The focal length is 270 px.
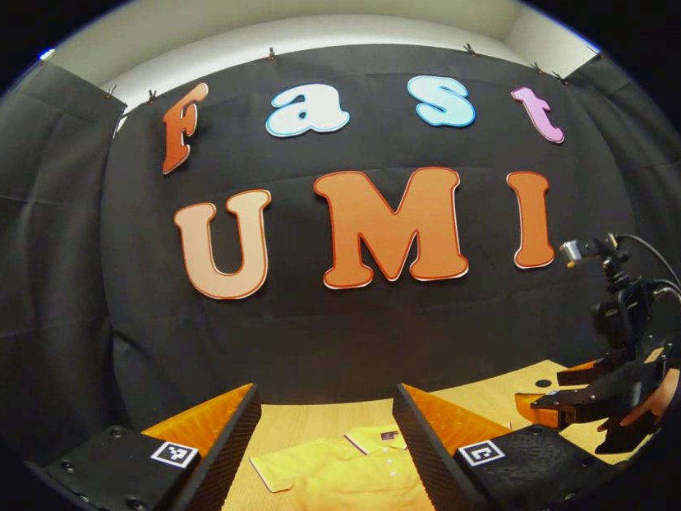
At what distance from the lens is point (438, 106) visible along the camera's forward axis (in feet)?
2.008

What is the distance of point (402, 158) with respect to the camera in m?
0.629

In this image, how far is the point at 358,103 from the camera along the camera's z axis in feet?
2.109

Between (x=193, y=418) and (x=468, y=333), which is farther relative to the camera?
(x=468, y=333)

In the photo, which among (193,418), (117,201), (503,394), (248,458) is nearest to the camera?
(193,418)

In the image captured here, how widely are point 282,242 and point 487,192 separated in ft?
1.850

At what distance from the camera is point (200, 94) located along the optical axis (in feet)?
2.304

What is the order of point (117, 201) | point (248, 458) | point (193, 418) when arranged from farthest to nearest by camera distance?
point (117, 201)
point (248, 458)
point (193, 418)

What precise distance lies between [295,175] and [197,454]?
0.672 meters

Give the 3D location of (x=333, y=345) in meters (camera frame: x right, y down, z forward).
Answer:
(-0.015, 0.266, 0.649)

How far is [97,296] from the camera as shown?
524 mm

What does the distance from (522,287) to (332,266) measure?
53.9 cm

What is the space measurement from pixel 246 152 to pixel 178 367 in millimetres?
744

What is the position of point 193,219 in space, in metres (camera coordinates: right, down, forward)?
(-0.417, -0.125, 0.664)

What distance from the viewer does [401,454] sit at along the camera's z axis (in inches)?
14.50

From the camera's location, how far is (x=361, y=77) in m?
0.644

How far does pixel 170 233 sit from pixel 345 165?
553mm

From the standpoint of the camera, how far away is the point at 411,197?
0.621m

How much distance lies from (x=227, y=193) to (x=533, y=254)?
87.3 centimetres

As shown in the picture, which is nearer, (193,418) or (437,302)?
(193,418)

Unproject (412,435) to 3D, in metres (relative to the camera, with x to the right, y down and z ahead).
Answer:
(0.039, 0.101, 0.100)

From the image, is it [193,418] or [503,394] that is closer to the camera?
[193,418]

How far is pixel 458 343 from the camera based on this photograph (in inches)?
25.21
